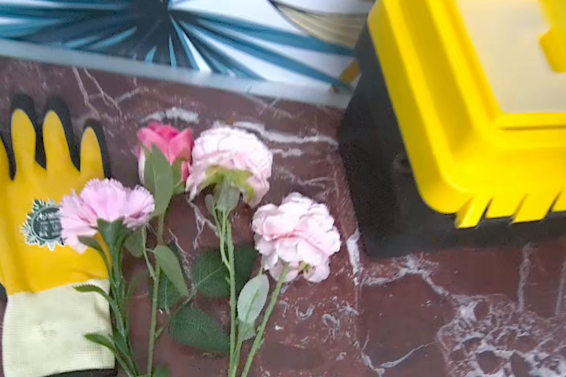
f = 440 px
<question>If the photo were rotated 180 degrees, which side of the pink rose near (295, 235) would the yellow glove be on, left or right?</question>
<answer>right</answer>
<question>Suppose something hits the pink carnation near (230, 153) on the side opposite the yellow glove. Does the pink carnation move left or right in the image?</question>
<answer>left</answer>
